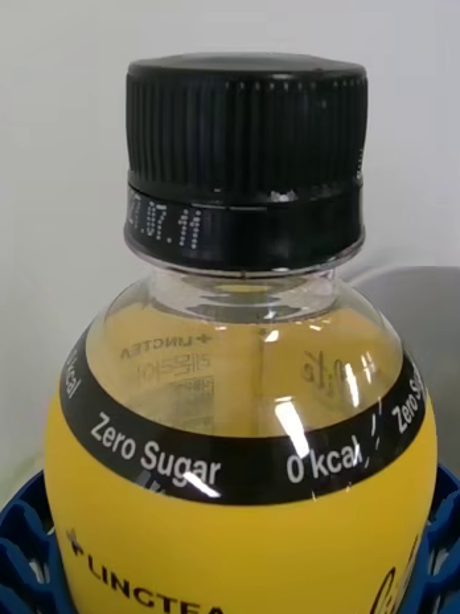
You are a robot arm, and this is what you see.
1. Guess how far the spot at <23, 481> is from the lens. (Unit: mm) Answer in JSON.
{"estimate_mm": 307}
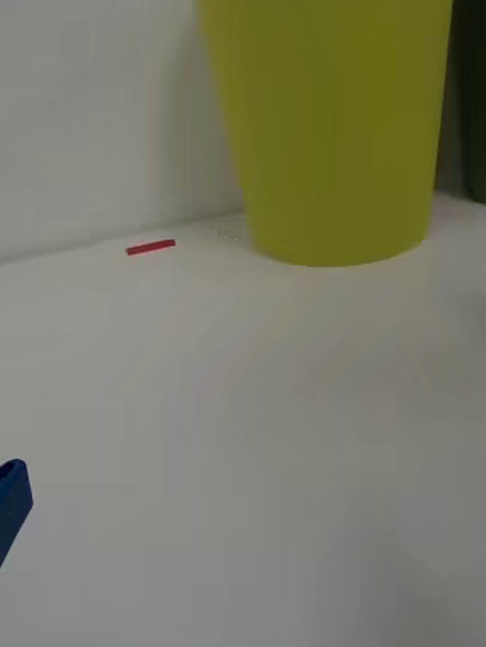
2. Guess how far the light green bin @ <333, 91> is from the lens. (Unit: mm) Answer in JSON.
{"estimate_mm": 419}
